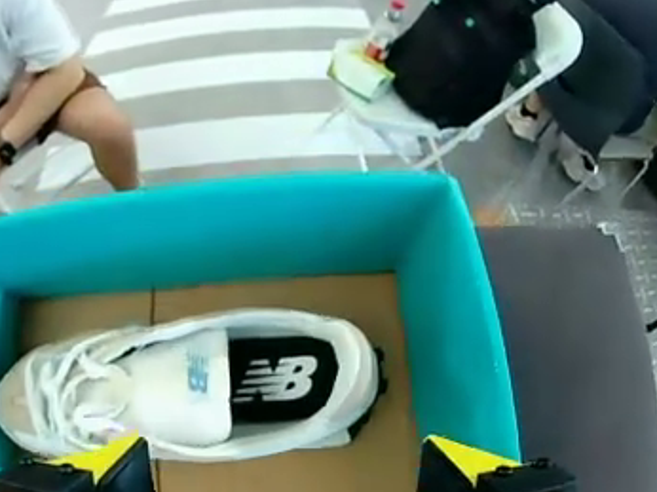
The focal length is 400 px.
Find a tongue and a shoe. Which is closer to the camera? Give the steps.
Tongue: at (177, 403), depth ≈ 21.2 cm
Shoe: at (242, 384), depth ≈ 26.6 cm
Comparison: 21.2 < 26.6
Closer: tongue
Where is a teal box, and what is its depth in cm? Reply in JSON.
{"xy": [177, 228], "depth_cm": 24.7}
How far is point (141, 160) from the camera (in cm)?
133.5
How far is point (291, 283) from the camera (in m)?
0.337
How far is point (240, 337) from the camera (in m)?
0.254
